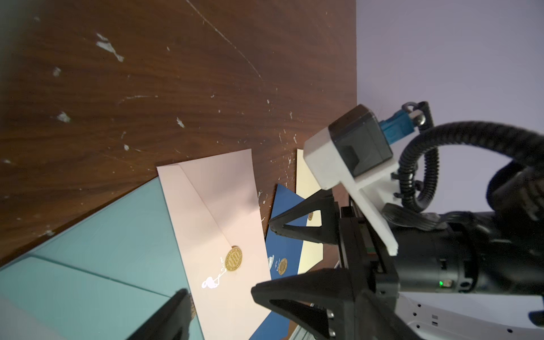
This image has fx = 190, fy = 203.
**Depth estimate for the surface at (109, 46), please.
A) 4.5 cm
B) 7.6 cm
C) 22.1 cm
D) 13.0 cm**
D)

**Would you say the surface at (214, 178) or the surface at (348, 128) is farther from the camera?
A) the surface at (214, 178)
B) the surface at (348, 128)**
A)

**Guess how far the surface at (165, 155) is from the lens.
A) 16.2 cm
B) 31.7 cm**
A)

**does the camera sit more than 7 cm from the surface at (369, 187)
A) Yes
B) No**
A)

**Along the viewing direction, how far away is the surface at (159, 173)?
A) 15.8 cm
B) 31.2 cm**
A)

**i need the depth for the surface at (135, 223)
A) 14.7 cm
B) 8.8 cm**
A)

